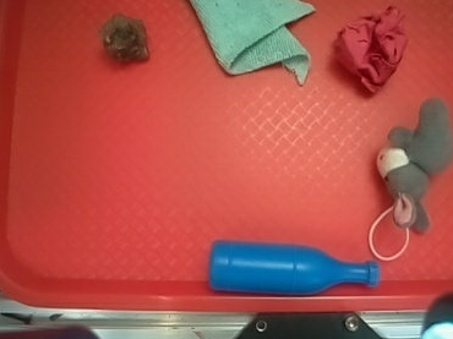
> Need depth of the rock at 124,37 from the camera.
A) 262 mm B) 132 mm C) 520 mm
A
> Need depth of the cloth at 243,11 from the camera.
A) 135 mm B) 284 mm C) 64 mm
B
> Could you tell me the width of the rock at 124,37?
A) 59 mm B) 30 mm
B
